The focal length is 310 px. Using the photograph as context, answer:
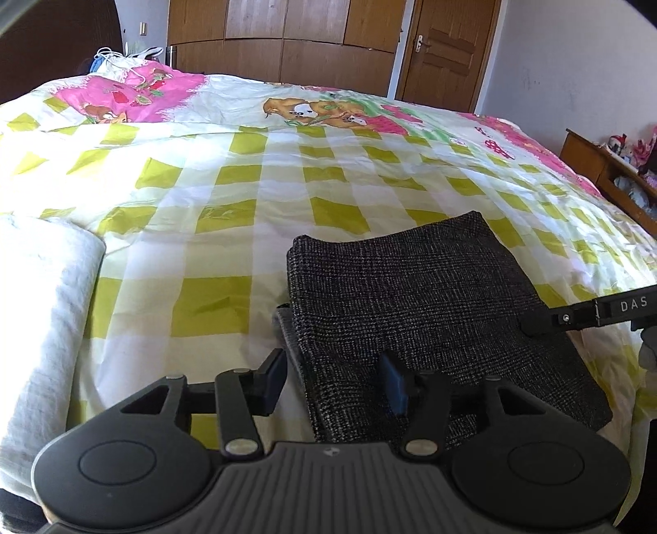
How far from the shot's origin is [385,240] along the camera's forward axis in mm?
217

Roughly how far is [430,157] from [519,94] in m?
2.728

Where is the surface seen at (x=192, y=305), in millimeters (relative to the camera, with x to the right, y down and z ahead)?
(-98, 15, 202)

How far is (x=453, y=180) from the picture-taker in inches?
17.24

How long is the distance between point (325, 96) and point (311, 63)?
1.332m

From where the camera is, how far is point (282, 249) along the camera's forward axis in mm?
244

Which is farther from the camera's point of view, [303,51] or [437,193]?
[303,51]

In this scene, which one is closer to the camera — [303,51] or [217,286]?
[217,286]

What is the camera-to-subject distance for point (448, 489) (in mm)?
46

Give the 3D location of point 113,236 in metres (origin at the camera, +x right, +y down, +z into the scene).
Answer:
(-0.206, -0.045, 0.235)

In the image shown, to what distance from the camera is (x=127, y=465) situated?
0.148 feet

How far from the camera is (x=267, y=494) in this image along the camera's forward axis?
0.150 ft

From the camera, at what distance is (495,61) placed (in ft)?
7.447

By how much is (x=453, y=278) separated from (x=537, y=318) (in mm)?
78

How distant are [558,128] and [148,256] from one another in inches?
109.97

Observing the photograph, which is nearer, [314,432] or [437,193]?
[314,432]

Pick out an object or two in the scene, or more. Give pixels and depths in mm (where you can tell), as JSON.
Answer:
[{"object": "wooden shelf", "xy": [607, 172]}, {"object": "folded white cloth", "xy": [49, 308]}, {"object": "checked bedspread", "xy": [246, 197], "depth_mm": 313}, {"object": "door", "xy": [443, 45], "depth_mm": 2167}, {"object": "pants", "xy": [418, 304], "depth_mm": 193}]

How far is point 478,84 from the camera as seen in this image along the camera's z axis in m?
2.471
